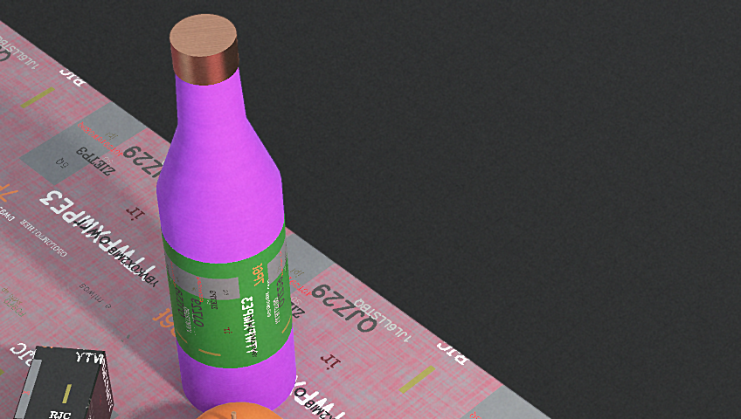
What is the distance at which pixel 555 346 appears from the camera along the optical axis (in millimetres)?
2212

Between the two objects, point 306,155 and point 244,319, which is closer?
point 244,319

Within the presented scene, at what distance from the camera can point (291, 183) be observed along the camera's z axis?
2.396m

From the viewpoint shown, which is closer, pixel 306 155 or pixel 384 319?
pixel 384 319

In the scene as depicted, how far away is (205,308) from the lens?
3.499ft

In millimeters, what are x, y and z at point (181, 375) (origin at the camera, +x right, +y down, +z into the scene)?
(-98, 86, 1131)

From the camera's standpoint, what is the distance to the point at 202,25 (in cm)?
98.8

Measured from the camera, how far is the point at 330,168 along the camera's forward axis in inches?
94.92

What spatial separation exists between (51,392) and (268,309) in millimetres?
115

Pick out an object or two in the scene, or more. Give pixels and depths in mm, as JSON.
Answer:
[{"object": "bottle", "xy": [224, 231], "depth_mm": 1028}]

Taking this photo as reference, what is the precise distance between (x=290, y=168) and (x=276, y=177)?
1.372 meters

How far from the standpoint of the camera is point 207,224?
1026mm

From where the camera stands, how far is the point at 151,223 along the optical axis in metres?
1.228

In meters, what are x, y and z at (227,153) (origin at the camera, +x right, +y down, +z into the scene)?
(-0.066, -0.026, 1.012)

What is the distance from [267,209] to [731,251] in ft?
4.391

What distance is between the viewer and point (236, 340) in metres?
1.081

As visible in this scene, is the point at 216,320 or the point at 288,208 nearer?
the point at 216,320

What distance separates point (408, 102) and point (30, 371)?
1424mm
